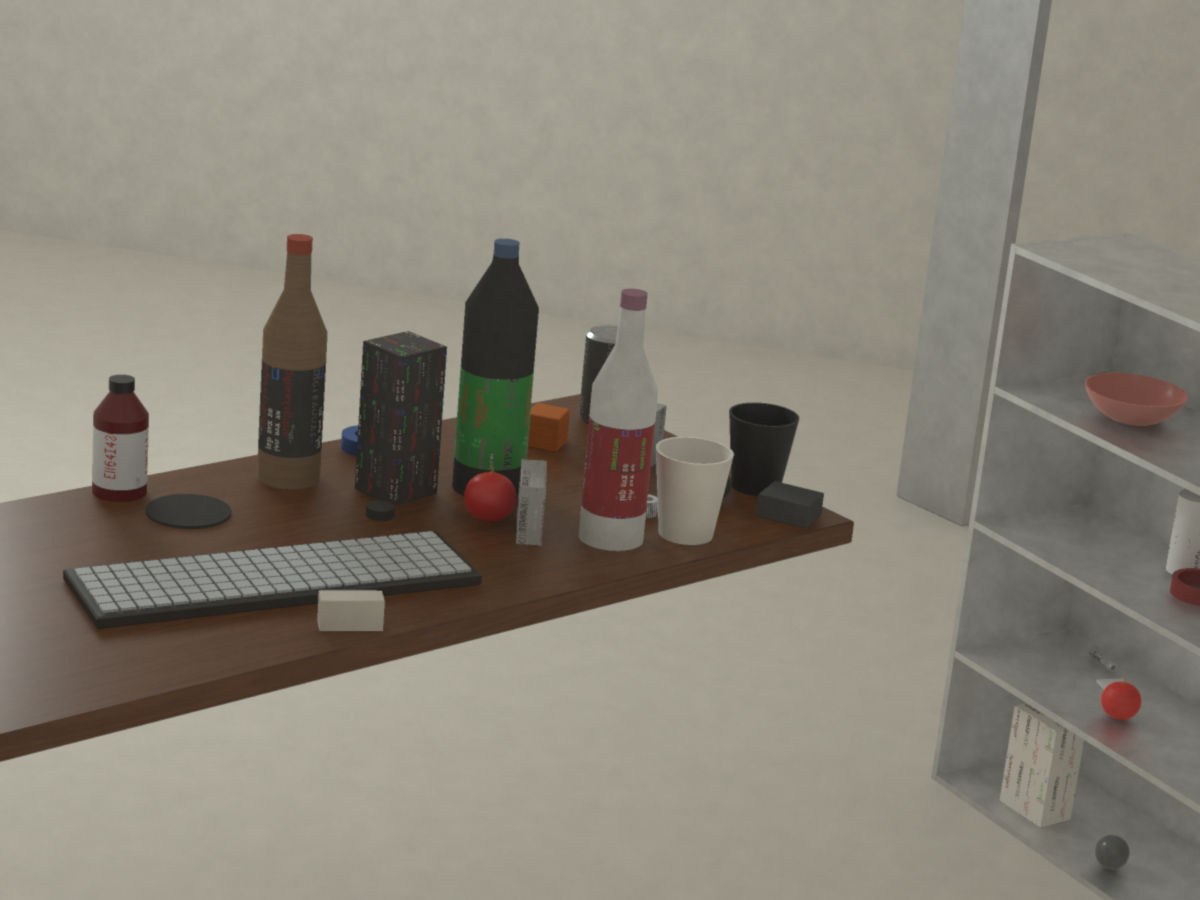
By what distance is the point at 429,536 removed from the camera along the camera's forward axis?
9.343 feet

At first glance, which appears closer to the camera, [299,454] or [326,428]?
[299,454]

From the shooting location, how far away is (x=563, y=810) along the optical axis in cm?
395.4

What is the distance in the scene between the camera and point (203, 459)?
206.14 inches

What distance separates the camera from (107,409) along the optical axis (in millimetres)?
2878

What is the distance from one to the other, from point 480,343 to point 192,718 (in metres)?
1.422

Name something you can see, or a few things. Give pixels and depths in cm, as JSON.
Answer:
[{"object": "bottle", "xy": [620, 437], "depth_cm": 285.2}, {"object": "box", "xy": [790, 504], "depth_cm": 301.6}]

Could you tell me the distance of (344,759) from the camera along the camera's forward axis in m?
4.050

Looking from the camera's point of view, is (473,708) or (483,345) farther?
(473,708)

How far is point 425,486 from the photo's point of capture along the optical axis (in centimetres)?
299.8

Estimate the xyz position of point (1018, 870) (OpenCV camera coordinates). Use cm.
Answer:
(65.2, 65.5, 390.2)

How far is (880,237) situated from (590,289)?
751 mm

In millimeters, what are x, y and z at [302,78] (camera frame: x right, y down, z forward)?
(-753, -940, 6344)

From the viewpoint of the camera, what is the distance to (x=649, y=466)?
2.891 metres

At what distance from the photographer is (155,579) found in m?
2.677

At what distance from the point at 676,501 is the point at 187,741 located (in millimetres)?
1434

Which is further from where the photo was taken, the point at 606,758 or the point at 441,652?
the point at 441,652

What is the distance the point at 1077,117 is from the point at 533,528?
11.115 feet
